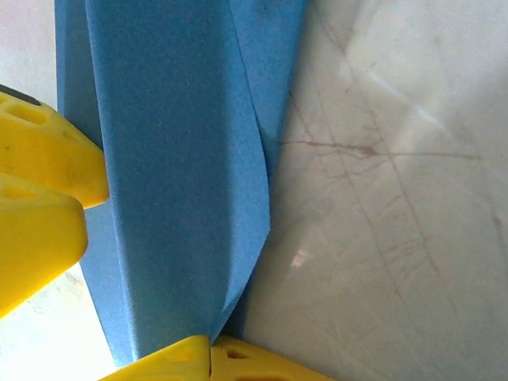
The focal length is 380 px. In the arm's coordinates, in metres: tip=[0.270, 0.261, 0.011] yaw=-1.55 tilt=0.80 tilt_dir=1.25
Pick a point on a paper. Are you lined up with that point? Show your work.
Paper: at (179, 157)
Spot straight below the gripper: (218, 352)
Error right in the picture ≈ -0.003 m
Error up in the picture ≈ 0.050 m
Picture right, in the arm's axes = (cos(yaw), sin(yaw)) = (cos(-1.55), sin(-1.55)) = (0.021, -1.000)
Picture up, in the arm's axes = (-sin(yaw), cos(yaw)) = (1.000, 0.021)
Move = error right · picture right + error up · picture up = -0.003 · (0.021, -1.000) + 0.050 · (1.000, 0.021) = (0.050, 0.004) m
Goal = tip + move = (0.270, 0.261) + (0.050, 0.004) = (0.320, 0.265) m
Length of the move = √(0.050² + 0.004²) = 0.050 m
Lined up (within 0.02 m)? 0.050 ≥ 0.02, so no
